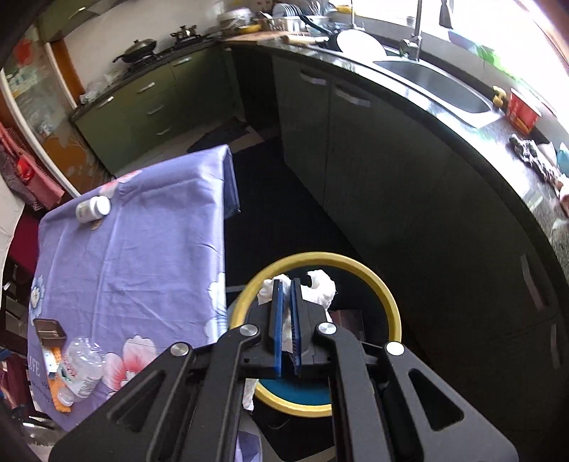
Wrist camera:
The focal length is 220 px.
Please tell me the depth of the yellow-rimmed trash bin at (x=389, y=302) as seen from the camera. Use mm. About 268 mm
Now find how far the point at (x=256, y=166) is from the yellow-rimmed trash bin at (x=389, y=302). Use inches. About 48.5 in
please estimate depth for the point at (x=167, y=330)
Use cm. About 23.2 cm
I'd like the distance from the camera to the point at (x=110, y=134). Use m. About 1.202 m
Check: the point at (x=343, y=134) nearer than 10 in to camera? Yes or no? No
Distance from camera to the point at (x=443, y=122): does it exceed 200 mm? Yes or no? Yes
